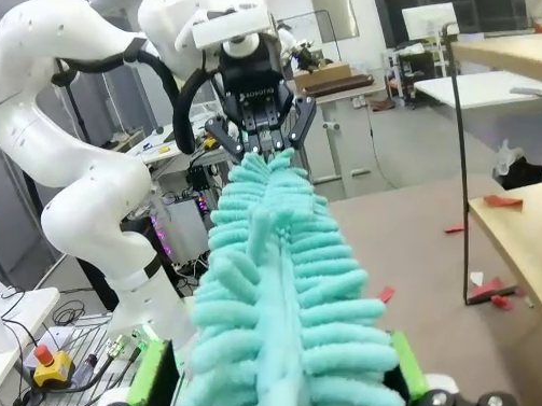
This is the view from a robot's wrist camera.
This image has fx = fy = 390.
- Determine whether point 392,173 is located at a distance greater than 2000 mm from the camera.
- yep
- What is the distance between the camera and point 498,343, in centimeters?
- around 39.8 cm
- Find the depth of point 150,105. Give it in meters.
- around 5.701 m
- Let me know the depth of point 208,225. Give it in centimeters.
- around 246.1 cm
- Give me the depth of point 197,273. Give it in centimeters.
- around 243.1 cm
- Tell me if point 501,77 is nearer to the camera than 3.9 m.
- yep
